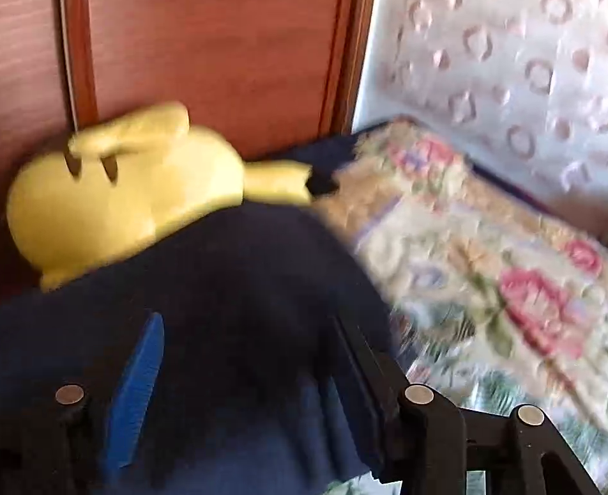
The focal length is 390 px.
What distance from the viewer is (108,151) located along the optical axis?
0.532 metres

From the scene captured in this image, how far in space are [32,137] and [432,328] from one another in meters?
0.751

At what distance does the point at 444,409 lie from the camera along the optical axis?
7.7 centimetres

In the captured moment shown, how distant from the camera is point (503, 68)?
57.33 inches

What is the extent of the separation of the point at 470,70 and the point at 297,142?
1.075 meters

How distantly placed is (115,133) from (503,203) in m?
0.994

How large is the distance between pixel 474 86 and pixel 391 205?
1098 mm

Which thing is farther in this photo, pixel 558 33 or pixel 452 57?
pixel 452 57

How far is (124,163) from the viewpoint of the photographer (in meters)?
0.540

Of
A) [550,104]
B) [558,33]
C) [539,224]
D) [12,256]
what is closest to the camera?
[12,256]

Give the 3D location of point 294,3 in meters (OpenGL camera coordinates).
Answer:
(-0.005, 0.542, -0.765)

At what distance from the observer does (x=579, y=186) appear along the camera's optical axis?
1.422 m

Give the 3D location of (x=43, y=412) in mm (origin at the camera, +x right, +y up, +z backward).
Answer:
(-51, -35, -62)

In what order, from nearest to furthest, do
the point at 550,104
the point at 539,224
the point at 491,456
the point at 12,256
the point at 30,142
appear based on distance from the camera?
1. the point at 491,456
2. the point at 30,142
3. the point at 12,256
4. the point at 539,224
5. the point at 550,104

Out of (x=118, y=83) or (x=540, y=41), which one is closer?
(x=118, y=83)

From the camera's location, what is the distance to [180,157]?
1.859 feet

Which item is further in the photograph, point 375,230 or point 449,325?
point 375,230

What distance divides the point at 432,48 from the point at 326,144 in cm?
104.2

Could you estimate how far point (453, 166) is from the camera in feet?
3.546

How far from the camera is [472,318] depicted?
69.3cm

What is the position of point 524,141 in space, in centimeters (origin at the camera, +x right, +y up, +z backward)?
(100.9, 44.8, -153.7)

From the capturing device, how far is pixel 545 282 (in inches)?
32.12

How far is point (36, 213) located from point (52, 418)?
0.496 meters
